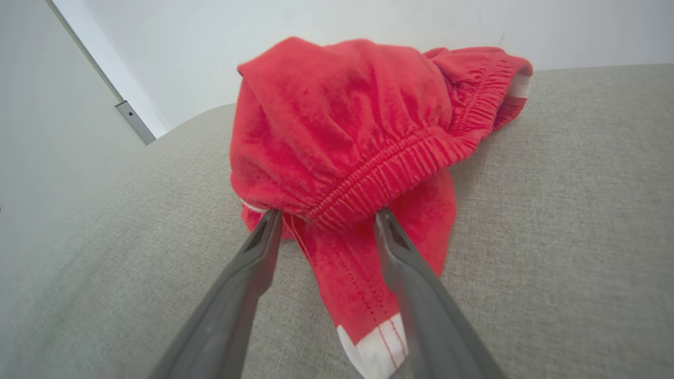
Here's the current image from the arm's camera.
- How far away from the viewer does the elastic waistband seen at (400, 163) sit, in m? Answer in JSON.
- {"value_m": 0.106}
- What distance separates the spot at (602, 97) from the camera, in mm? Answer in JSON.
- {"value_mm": 176}
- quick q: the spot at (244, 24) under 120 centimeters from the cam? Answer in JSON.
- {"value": true}
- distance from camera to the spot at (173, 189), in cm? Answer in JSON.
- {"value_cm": 22.4}
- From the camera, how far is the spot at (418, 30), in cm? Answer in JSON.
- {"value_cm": 45.0}
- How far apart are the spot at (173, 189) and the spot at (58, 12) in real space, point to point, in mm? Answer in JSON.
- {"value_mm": 882}
